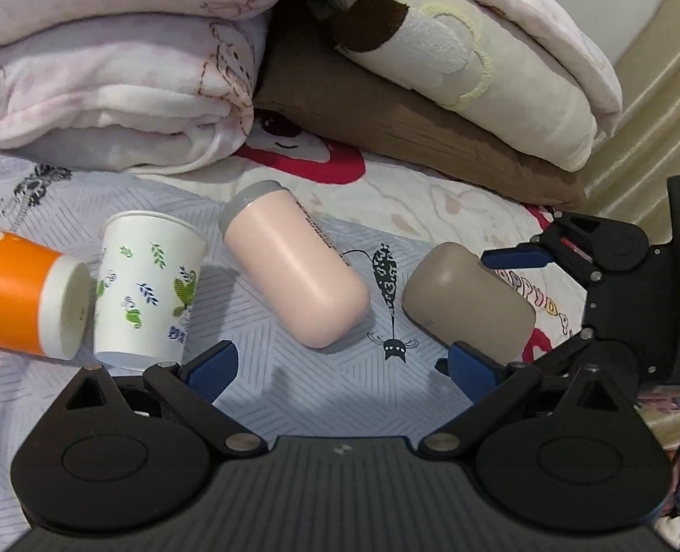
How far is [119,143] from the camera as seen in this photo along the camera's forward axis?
0.233 m

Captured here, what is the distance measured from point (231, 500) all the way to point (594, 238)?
0.234m

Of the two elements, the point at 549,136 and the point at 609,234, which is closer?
the point at 609,234

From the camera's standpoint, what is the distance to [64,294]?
128 mm

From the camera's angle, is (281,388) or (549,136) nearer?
(281,388)

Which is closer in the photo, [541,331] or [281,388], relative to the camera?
[281,388]

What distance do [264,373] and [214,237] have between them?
0.114 metres

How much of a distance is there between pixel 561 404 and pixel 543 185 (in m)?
0.591

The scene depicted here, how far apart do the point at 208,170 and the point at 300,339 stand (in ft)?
0.621

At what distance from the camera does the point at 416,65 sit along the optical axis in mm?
318

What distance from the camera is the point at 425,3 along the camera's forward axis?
0.261 m

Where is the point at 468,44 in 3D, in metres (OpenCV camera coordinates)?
(0.147, -0.263, 0.299)

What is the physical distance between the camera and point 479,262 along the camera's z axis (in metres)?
0.266

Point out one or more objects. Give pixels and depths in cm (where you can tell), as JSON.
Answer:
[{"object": "orange cup", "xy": [14, 294]}, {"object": "pink cup", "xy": [293, 271], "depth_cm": 21.3}, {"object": "white leaf-print paper cup", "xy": [148, 285], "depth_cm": 15.6}, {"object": "curtain", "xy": [654, 94]}]

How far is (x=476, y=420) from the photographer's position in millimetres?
68

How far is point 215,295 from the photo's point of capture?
0.758 feet

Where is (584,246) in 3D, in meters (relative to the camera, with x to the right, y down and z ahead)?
(0.164, -0.018, 0.183)

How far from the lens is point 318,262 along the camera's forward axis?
215mm
